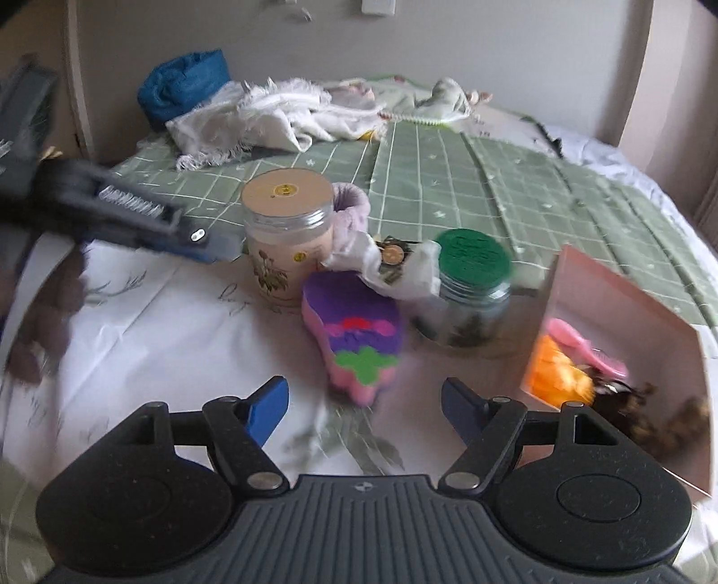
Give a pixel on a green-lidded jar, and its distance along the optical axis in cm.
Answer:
(471, 288), 22.9 cm

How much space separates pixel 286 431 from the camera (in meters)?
0.209

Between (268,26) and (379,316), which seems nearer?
(379,316)

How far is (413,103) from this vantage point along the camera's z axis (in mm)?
727

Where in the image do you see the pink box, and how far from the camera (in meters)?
(628, 315), 0.267 meters

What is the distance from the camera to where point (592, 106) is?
1.016m

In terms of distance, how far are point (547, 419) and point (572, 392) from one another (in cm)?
18.9

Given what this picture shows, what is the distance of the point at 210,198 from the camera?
39.7cm

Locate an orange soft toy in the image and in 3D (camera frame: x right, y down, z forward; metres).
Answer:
(557,371), at (0.150, 0.052, 0.226)

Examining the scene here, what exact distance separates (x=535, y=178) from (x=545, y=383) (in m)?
0.474

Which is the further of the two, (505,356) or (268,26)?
(268,26)

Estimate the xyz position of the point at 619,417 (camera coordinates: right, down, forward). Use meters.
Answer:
(0.198, 0.088, 0.192)

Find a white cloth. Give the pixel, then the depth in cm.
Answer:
(251, 117), 42.1 cm

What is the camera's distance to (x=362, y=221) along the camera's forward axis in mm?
328

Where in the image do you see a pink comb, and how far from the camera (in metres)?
(588, 346), 0.267 metres

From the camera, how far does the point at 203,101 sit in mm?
1009

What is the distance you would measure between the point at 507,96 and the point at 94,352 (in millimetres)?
1534

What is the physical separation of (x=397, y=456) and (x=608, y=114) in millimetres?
1641

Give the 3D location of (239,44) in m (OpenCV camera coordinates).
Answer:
(-0.563, -1.159, 1.075)

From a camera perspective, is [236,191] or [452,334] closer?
[452,334]

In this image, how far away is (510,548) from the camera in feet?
0.128

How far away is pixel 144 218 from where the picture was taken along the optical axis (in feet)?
0.466

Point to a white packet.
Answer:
[395,270]
